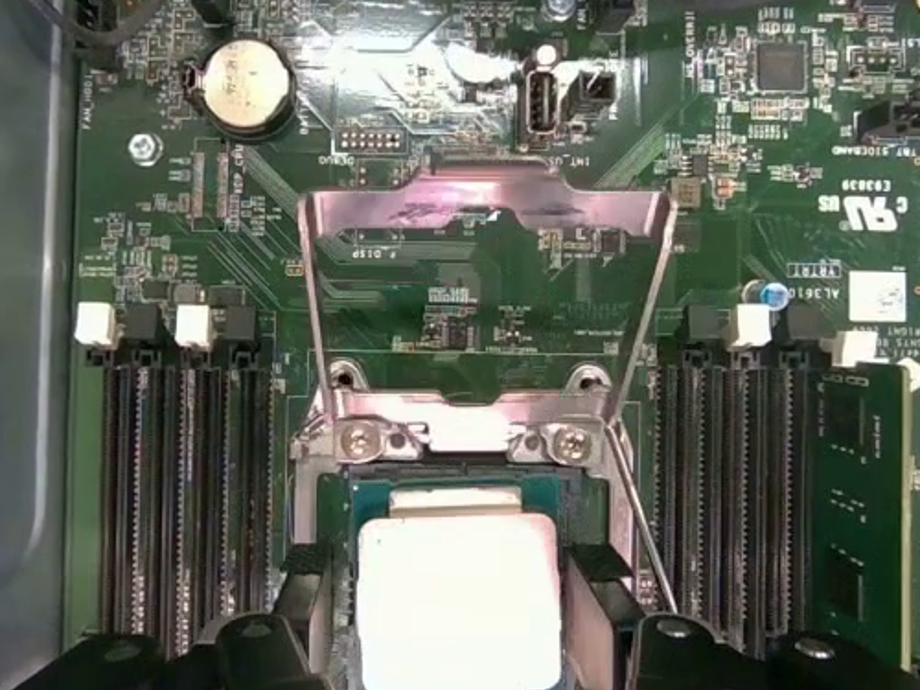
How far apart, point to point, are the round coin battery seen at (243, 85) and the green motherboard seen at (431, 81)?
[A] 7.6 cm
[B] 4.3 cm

B

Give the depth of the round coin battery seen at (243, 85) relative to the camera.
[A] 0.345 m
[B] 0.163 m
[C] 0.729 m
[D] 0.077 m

B

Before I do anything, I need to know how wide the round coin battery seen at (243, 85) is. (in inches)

0.9 in

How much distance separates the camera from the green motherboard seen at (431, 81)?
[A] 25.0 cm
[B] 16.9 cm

B

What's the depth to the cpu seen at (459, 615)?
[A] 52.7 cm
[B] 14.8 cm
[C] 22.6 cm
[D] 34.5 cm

B

